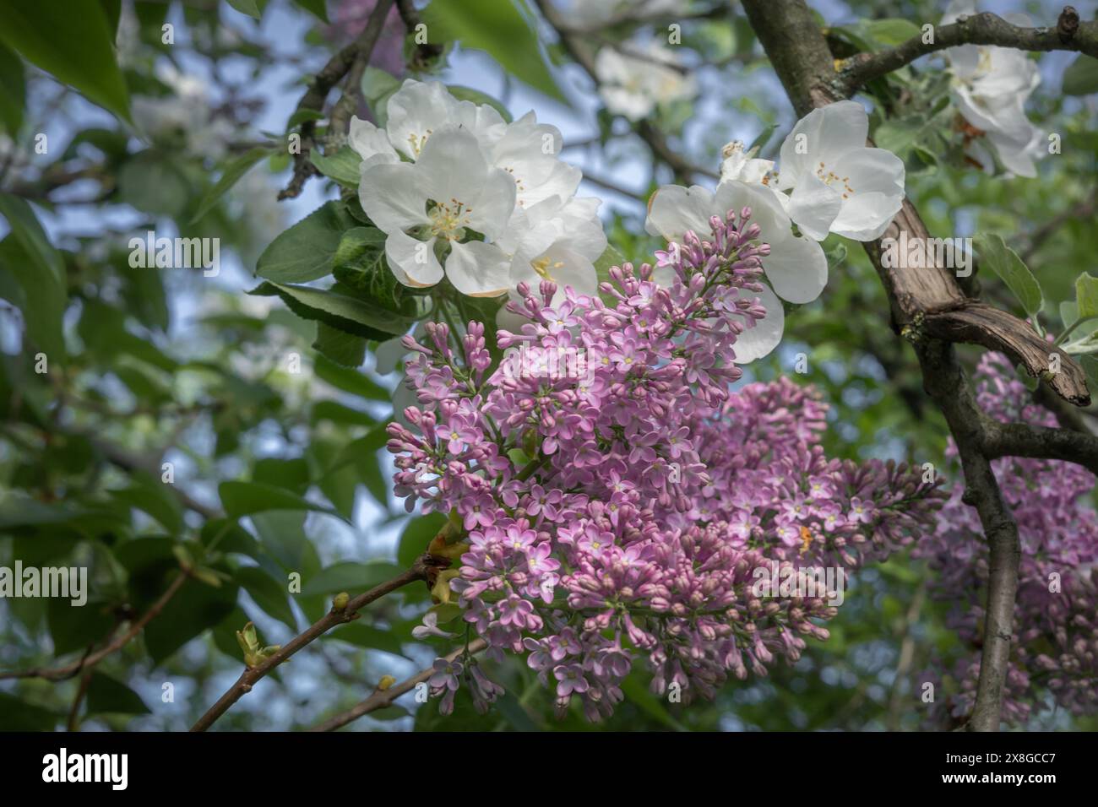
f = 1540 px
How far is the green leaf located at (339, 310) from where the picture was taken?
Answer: 43.0 cm
